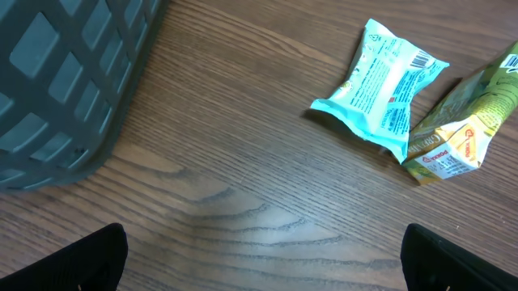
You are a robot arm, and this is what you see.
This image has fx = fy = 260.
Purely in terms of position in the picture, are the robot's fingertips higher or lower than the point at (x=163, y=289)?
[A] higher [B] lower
[A] higher
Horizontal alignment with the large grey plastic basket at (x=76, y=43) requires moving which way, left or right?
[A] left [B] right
[A] left
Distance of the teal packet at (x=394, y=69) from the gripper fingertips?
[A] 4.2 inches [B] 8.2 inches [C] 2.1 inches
[B] 8.2 inches
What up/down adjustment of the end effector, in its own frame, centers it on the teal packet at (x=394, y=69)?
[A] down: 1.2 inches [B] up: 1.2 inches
[B] up: 1.2 inches
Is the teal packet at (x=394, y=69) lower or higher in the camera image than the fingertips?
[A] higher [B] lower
[A] higher
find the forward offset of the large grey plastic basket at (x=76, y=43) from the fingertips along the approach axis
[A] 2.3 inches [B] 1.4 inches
[A] 2.3 inches
